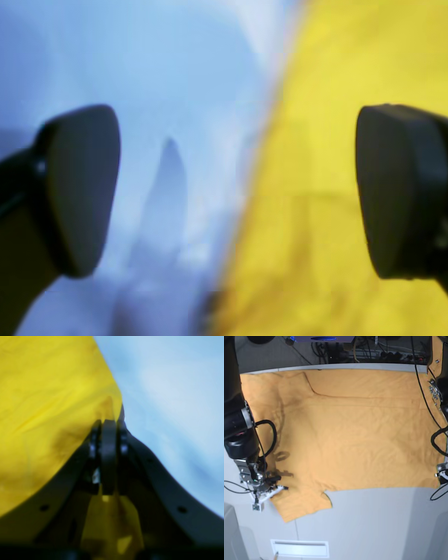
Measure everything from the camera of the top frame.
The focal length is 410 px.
Prompt: What depth would a depth sensor at the camera report for point x=281, y=179? Answer in cm. Tell me briefly.
Response: The distance between the lens and point x=281, y=179 is 16.6 centimetres.

Prompt: What is the depth value of point x=239, y=53? Answer in cm. Tell me briefly.
Response: From where the picture was taken, point x=239, y=53 is about 16.5 centimetres away.

Prompt: If I drew a straight line from point x=258, y=77 to point x=281, y=179, how long would it be? Answer in cm. Tell me briefly.
Response: The Euclidean distance from point x=258, y=77 to point x=281, y=179 measures 4.3 centimetres.

Prompt: Please tell me the depth of point x=258, y=77 as seen from the camera. Answer in cm. Tell me briefly.
Response: Point x=258, y=77 is at a depth of 16.5 centimetres.

